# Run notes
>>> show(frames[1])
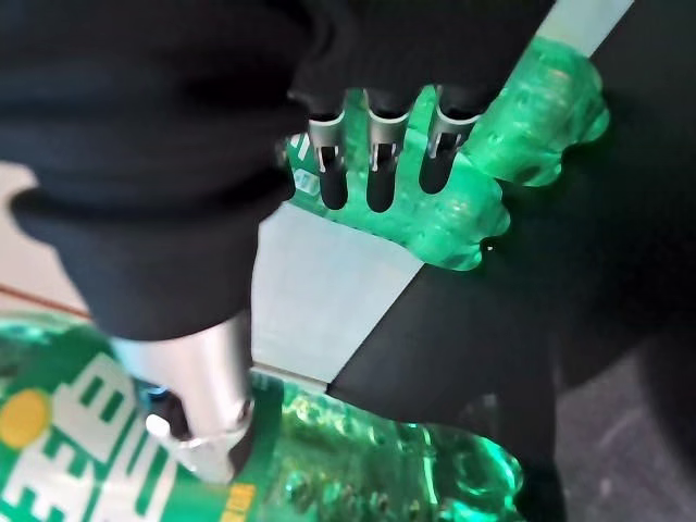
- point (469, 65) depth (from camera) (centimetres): 6.9
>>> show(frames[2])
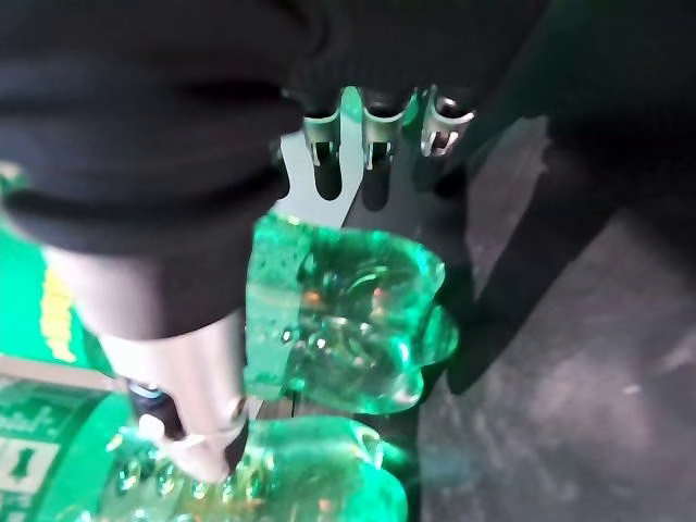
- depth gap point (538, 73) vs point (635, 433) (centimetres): 4.4
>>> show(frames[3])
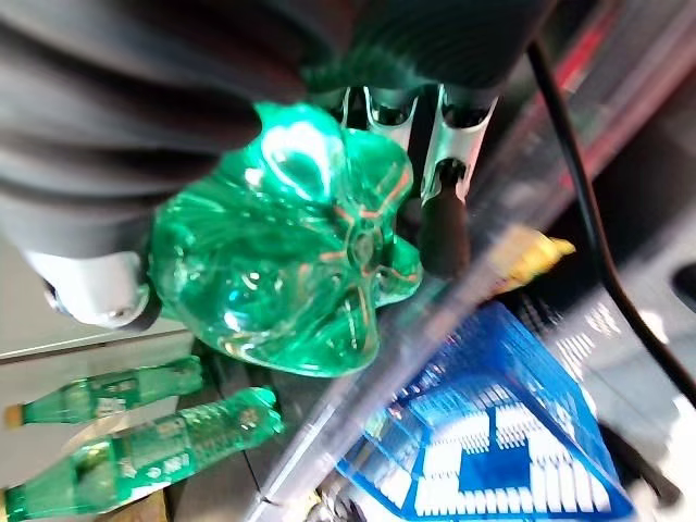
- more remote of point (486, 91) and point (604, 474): point (604, 474)
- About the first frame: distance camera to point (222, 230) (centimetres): 5.6
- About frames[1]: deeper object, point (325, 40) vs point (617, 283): point (617, 283)
